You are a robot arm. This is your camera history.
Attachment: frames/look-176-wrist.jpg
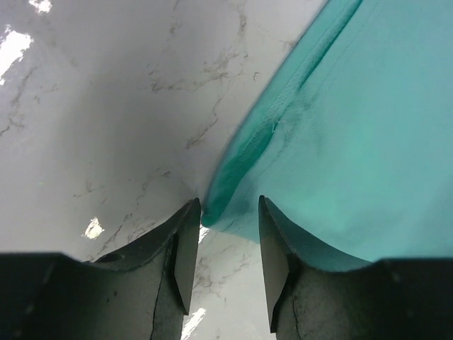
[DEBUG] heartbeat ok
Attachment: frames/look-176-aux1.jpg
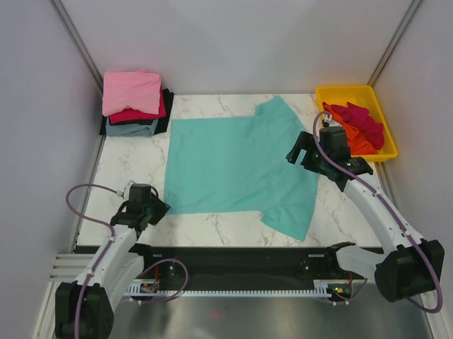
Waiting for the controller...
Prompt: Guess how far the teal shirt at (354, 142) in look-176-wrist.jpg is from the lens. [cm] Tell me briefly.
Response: Approximately 19.0 centimetres.

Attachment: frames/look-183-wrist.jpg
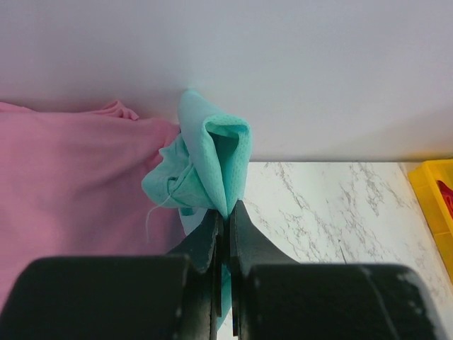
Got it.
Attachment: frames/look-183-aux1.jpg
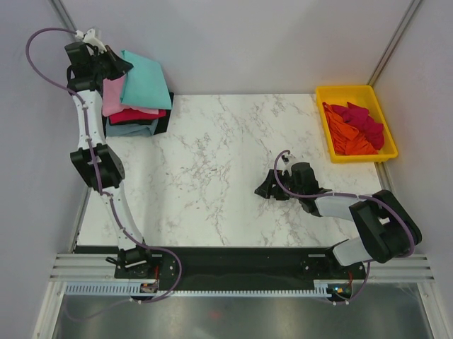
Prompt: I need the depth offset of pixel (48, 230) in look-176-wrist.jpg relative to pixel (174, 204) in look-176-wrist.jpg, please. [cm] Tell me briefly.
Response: About -2.4 centimetres.

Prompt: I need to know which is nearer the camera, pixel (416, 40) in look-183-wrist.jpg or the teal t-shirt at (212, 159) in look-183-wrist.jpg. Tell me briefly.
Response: The teal t-shirt at (212, 159) in look-183-wrist.jpg, I think.

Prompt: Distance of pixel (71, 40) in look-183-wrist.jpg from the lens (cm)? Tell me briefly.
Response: 20.4 centimetres or so.

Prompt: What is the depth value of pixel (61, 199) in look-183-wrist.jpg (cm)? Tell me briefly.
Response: About 25.6 centimetres from the camera.

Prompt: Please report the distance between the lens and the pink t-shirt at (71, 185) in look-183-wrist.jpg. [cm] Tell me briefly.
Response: Roughly 26.2 centimetres.

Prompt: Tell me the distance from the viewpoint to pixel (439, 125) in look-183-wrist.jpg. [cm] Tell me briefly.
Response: That's 54.3 centimetres.

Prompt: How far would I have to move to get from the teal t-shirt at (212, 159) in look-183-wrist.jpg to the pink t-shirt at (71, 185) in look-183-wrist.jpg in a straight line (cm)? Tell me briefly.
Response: About 20.3 centimetres apart.

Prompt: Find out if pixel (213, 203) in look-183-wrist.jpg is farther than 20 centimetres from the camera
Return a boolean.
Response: false

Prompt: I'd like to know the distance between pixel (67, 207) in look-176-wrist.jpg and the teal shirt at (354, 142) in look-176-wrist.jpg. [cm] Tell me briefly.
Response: approx 17.5 centimetres

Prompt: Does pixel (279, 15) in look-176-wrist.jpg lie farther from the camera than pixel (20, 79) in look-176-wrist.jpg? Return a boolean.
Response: true

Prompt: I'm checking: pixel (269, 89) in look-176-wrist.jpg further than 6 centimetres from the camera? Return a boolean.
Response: true

